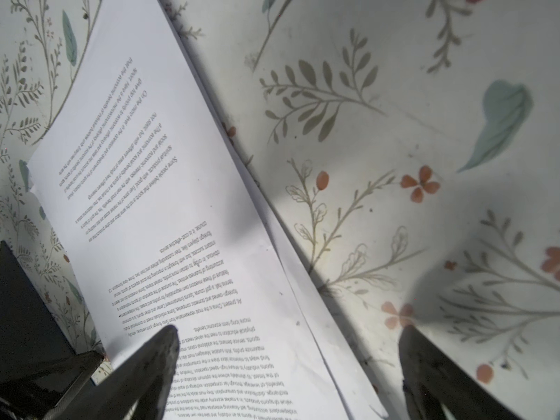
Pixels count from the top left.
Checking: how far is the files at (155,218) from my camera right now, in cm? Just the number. 16.2
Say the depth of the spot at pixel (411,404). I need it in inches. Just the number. 3.3
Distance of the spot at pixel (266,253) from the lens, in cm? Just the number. 12.6
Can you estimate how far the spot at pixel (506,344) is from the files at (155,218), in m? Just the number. 0.189
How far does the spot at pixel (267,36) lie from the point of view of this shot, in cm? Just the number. 10.3
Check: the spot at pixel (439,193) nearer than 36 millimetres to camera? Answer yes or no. no
